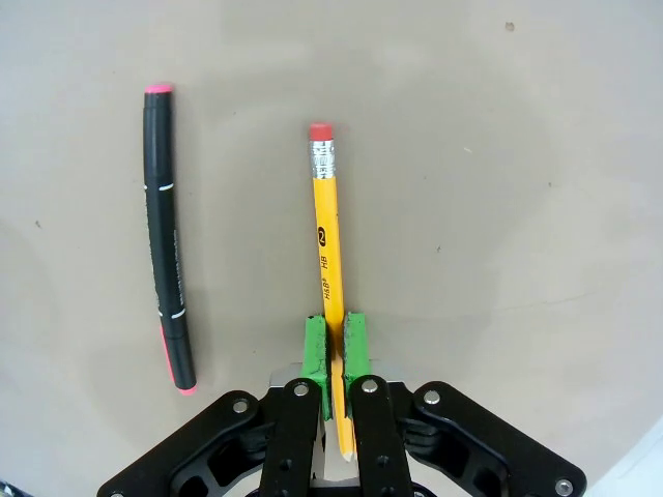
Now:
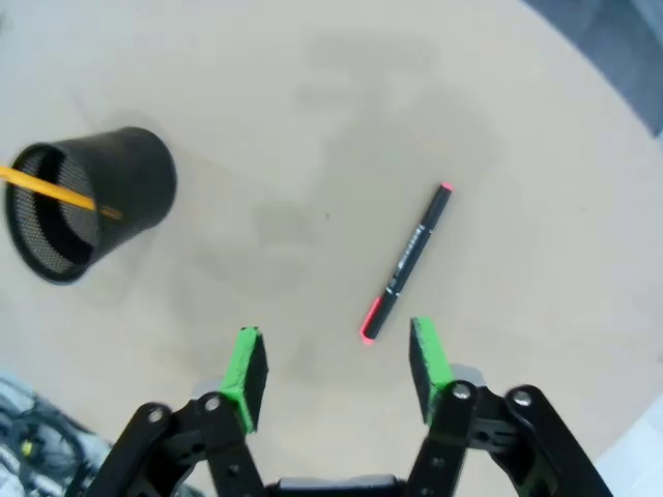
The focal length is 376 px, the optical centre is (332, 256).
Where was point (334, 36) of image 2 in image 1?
out of view
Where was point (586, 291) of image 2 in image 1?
[585, 197]
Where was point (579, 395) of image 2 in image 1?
[615, 364]
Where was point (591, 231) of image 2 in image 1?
[551, 69]
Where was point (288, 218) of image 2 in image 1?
[10, 246]
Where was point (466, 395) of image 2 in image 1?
on the gripper
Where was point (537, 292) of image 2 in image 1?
[474, 229]
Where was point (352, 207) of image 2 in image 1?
[56, 197]
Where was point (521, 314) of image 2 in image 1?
[456, 279]
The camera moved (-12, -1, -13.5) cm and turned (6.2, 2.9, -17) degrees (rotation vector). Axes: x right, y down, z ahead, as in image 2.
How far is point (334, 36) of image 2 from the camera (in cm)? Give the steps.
In image 1: out of view, so can't triangulate
Estimated depth: about 21.2 cm
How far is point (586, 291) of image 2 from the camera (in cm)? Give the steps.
In image 1: (585, 197)
Lens distortion: too large to triangulate
Estimated depth: about 26.9 cm
